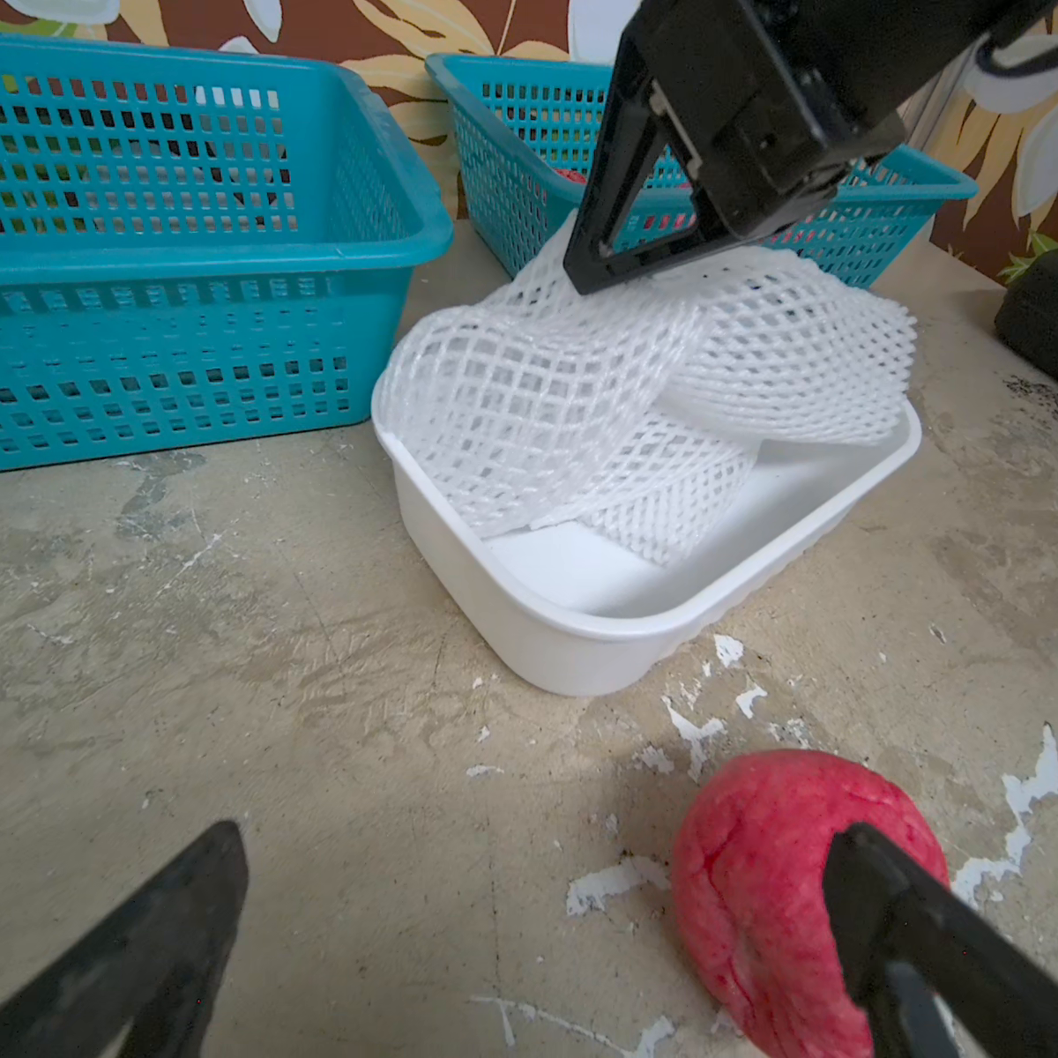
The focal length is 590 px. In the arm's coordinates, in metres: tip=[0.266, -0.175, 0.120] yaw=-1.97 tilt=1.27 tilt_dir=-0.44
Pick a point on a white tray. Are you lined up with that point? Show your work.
White tray: at (614, 631)
Spot straight below the gripper: (483, 998)
Error right in the picture ≈ 0.029 m
Error up in the picture ≈ 0.074 m
Picture right, in the arm's axes = (cos(yaw), sin(yaw)) = (cos(-1.97), sin(-1.97)) = (-0.389, -0.921)
Picture up, in the arm's axes = (-sin(yaw), cos(yaw)) = (0.921, -0.389)
Move = error right × picture right + error up × picture up = 0.029 × (-0.389, -0.921) + 0.074 × (0.921, -0.389) = (0.057, -0.055) m
Target = tip + move = (0.266, -0.175) + (0.057, -0.055) = (0.323, -0.230) m
Length of the move = √(0.057² + (-0.055)²) = 0.079 m
Lined up (within 0.02 m)? 0.079 ≥ 0.02, so no
